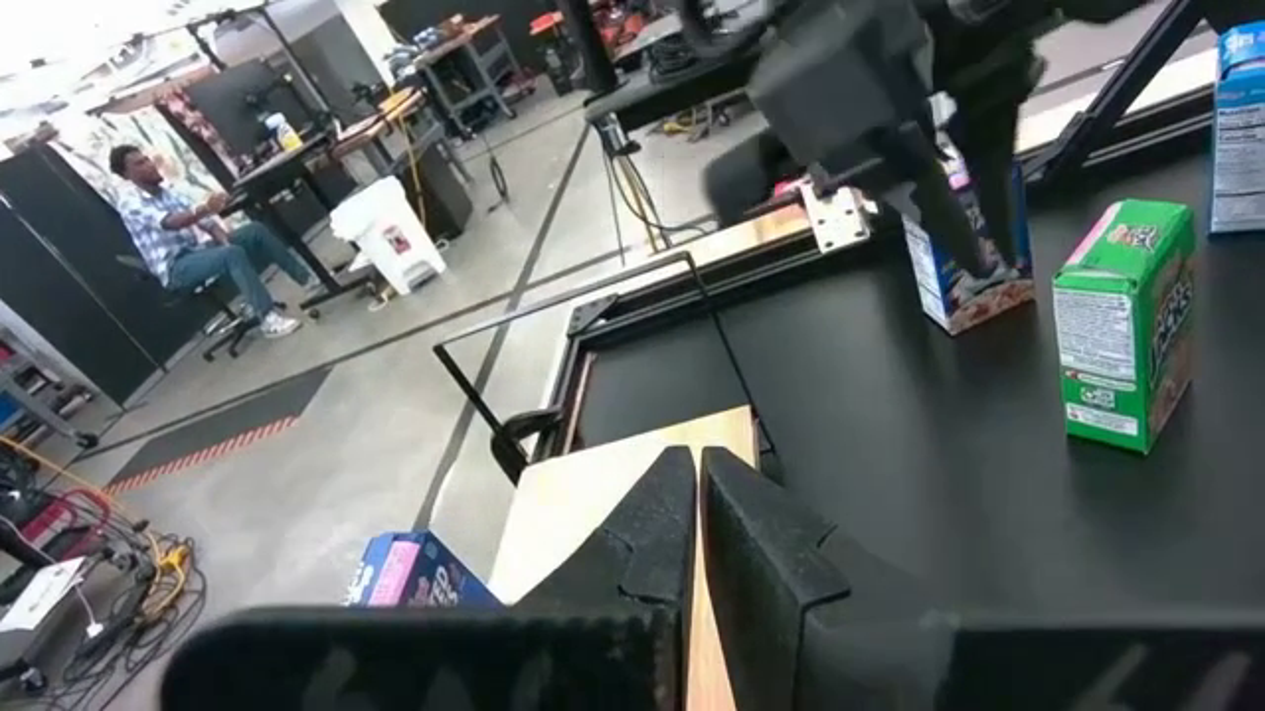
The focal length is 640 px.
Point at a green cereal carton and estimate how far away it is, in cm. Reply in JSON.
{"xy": [1127, 275], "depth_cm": 30.7}
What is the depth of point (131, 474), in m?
3.505
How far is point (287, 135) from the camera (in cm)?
370.2
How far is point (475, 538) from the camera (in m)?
1.882
